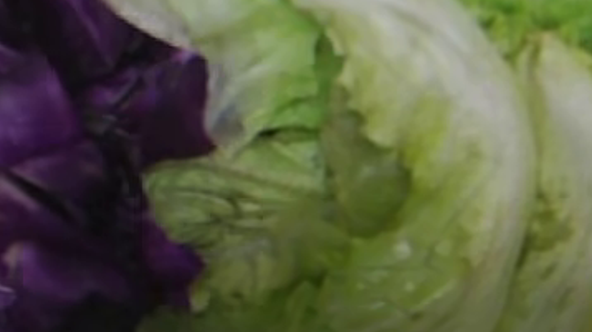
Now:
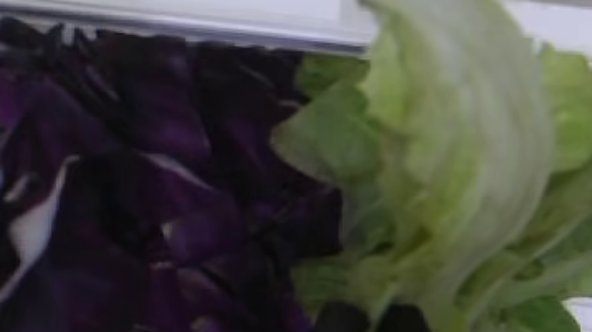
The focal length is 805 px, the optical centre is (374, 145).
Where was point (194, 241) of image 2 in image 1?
out of view
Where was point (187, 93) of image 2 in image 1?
out of view
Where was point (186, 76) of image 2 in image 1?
out of view
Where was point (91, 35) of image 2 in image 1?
out of view
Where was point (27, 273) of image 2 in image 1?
out of view
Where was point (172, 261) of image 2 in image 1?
out of view
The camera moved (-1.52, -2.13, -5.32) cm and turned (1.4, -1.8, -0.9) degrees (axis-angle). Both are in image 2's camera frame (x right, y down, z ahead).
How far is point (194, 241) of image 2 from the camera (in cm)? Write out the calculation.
Same point in image 1: out of view, so can't triangulate
Depth by eye ≈ 18.8 cm
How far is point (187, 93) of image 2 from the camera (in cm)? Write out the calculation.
Same point in image 1: out of view, so can't triangulate
Depth by eye ≈ 17.1 cm
